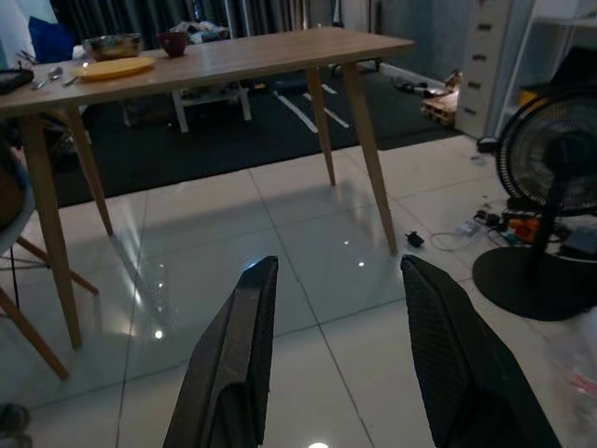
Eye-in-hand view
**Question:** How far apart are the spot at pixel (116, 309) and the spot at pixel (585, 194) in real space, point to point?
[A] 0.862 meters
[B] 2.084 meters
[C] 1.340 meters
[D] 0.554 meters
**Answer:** C

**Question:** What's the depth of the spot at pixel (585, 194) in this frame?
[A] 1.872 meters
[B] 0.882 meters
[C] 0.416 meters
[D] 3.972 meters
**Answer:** B

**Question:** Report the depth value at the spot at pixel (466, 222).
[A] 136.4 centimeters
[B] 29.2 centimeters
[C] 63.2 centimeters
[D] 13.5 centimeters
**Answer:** A

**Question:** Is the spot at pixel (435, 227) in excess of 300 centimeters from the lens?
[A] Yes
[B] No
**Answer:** B

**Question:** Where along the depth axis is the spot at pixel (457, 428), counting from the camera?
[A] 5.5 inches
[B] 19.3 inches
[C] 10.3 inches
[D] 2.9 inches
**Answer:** D

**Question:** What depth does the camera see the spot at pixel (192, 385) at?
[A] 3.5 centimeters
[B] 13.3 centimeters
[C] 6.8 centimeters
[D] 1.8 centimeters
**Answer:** C

